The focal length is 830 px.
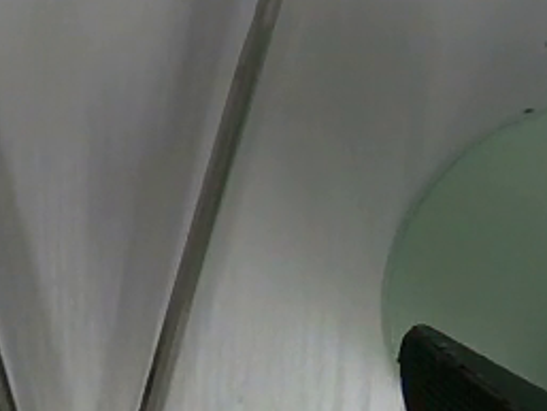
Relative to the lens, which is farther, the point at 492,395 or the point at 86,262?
the point at 86,262

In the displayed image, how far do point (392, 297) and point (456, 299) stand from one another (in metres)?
0.036

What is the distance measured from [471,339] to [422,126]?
0.065 metres

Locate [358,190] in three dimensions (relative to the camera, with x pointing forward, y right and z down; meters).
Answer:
(0.230, 0.022, -0.004)

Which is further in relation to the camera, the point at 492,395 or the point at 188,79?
the point at 188,79

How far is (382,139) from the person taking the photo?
22.9cm

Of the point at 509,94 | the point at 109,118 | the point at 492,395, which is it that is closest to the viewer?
the point at 492,395

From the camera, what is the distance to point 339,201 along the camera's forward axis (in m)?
0.229

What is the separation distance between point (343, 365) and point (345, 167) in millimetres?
56

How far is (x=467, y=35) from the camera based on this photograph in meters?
0.229

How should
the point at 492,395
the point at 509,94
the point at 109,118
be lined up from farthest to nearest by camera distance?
the point at 509,94 → the point at 109,118 → the point at 492,395

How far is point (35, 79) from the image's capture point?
8.17 inches

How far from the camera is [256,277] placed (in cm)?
22.8

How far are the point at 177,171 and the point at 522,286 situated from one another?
0.090 m

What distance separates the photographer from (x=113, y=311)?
22.2cm

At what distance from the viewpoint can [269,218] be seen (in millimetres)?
226

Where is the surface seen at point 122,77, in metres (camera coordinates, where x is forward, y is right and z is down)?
(0.212, -0.039, -0.033)

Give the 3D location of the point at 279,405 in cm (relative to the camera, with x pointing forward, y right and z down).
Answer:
(23.6, 0.1, 5.7)

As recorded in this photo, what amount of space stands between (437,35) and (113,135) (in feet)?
0.290

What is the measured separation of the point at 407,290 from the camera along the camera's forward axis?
0.228 m

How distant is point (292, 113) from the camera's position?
0.223 meters
